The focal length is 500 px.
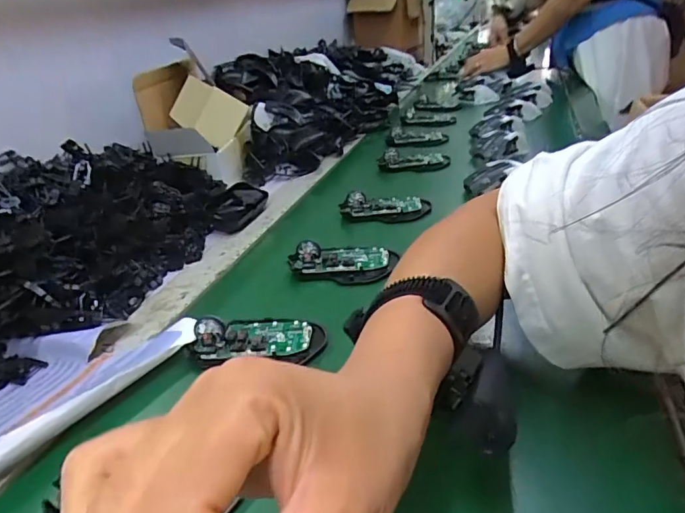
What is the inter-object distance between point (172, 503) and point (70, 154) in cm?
63.6

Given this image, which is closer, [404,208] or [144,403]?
[144,403]

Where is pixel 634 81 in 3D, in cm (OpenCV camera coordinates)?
(75.4, -45.2, 129.3)

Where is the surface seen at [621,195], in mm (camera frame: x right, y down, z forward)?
(149, -33, 267)

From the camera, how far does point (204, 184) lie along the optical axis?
2.352ft

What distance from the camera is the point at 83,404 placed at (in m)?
0.352

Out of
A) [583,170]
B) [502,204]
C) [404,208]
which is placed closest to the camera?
[583,170]

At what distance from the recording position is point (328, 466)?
14.5 cm

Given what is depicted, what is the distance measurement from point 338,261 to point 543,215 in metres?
0.256

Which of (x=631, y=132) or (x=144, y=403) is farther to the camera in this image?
(x=144, y=403)

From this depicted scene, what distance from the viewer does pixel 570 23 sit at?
1336 mm

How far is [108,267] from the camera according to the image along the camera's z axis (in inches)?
20.62

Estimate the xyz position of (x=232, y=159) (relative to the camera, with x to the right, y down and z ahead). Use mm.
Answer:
(-176, -155, 797)

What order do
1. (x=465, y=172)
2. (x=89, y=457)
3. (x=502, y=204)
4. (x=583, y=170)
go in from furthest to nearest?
(x=465, y=172)
(x=502, y=204)
(x=583, y=170)
(x=89, y=457)

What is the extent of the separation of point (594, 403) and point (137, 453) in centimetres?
29.8

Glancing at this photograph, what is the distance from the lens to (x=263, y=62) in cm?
108.2

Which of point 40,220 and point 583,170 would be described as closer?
point 583,170

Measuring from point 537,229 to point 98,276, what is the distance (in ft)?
1.394

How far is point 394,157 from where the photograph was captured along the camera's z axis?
83.1 centimetres

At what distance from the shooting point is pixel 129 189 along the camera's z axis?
64.3 centimetres

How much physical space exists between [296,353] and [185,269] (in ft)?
0.750

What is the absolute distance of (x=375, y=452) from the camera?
6.11 inches

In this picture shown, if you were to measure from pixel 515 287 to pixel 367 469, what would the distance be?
0.202 m
